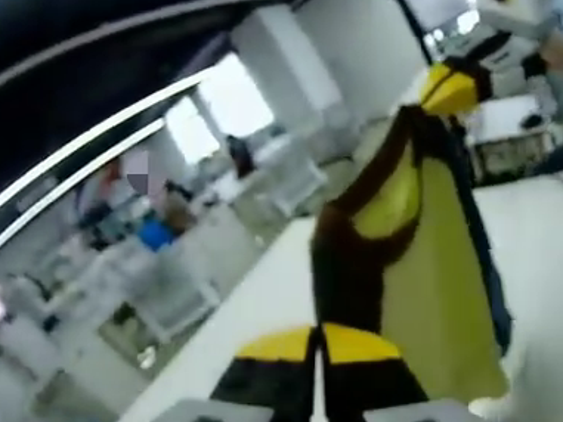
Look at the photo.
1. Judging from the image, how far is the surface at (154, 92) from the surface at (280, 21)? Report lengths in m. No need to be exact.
2.59 m
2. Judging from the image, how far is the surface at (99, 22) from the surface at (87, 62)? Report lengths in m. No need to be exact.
0.89 m
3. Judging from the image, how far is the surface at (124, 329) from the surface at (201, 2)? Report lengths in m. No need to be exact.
3.44 m
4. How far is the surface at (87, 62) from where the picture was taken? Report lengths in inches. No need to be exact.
113 in
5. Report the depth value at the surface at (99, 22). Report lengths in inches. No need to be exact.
86 in
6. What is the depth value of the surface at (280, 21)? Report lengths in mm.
4131 mm
